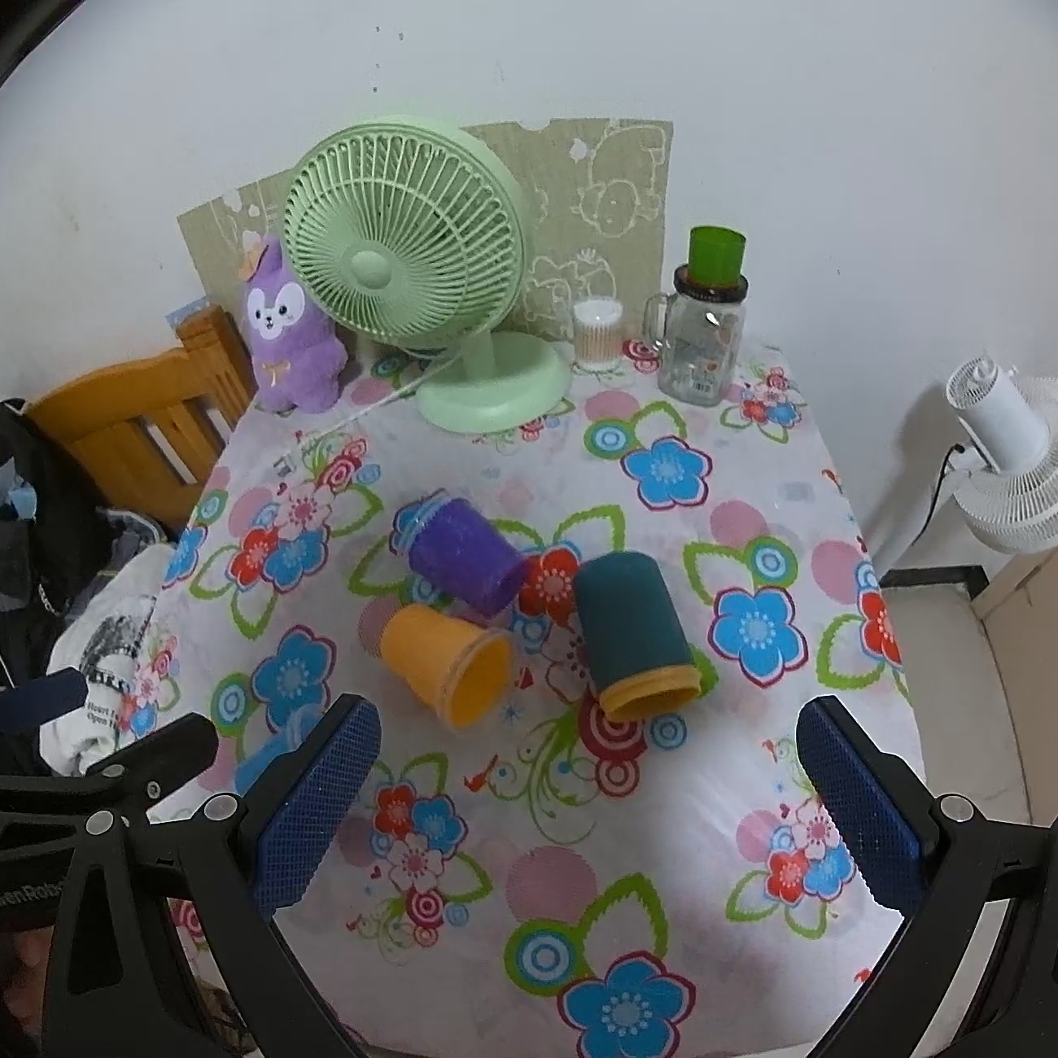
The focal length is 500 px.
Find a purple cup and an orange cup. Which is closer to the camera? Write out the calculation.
Purple cup: at (453, 548), depth: about 34.6 cm
Orange cup: at (453, 662), depth: about 28.6 cm
Depths: 28.6 < 34.6
Closer to the camera: orange cup
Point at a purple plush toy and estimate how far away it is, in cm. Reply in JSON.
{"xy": [299, 358], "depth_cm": 47.1}
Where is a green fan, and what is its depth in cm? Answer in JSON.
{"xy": [408, 237], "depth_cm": 27.6}
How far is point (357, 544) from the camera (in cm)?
42.1
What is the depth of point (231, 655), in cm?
35.7
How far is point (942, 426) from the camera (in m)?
0.703
